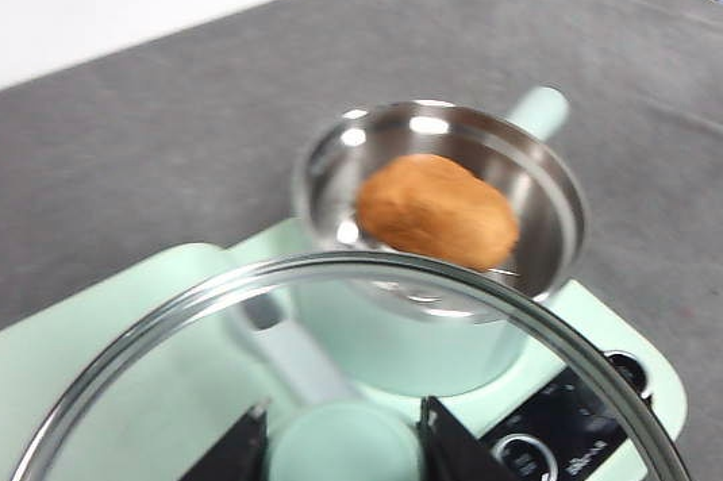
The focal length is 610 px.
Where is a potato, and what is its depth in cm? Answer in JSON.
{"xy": [438, 210], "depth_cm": 32.9}
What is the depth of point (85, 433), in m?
0.290
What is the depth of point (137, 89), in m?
0.568
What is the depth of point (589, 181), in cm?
55.0
